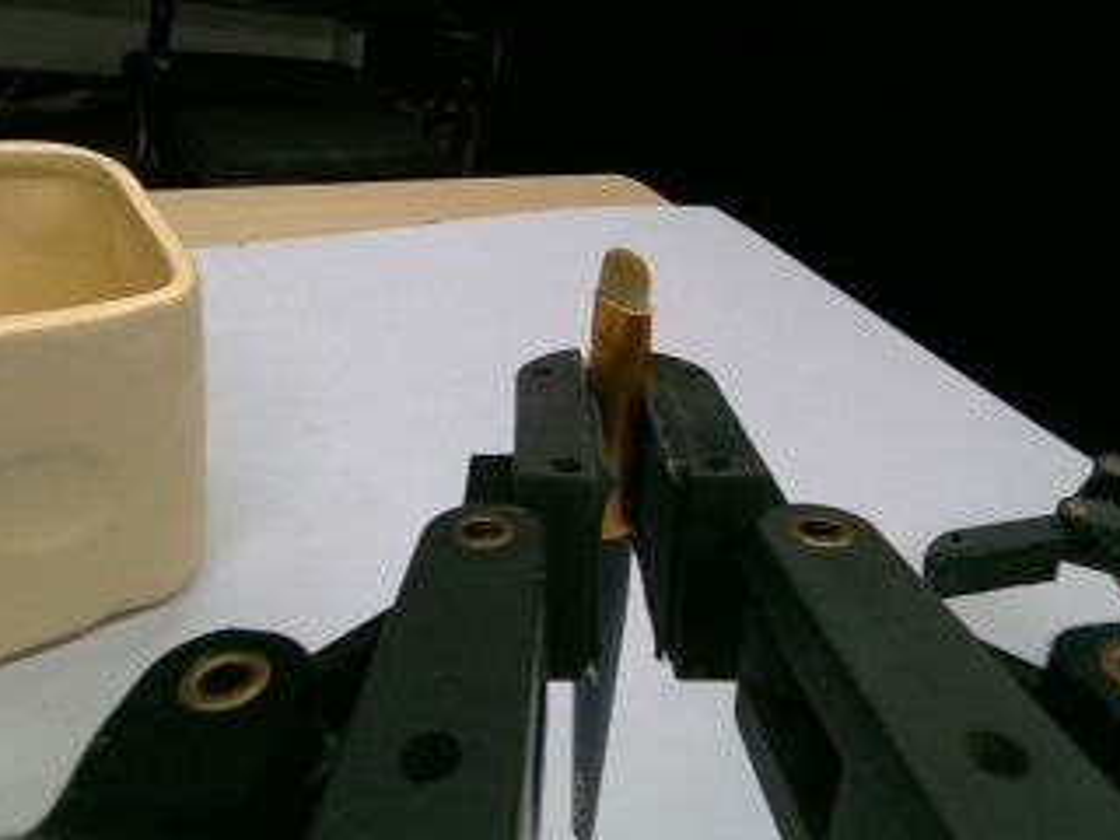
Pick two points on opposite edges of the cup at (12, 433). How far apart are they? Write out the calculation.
True size: about 13.4 cm
Opposite edges: (12, 141), (12, 652)
Size in the image = 652 - 141 = 511 px
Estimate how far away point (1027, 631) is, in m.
0.338
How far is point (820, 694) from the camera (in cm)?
6.1
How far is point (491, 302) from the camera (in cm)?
42.3
